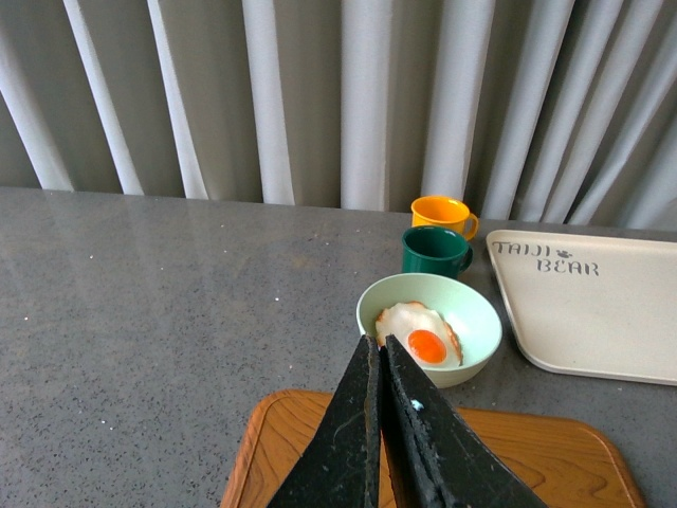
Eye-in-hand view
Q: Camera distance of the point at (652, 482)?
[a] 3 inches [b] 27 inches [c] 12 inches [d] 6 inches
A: c
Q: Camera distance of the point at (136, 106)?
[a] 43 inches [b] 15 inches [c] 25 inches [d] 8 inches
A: c
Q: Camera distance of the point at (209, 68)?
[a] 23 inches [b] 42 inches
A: a
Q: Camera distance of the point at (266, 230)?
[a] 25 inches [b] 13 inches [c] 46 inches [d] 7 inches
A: a
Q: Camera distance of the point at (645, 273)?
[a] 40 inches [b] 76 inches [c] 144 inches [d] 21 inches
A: d
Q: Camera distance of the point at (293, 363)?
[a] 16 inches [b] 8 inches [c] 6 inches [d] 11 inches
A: a
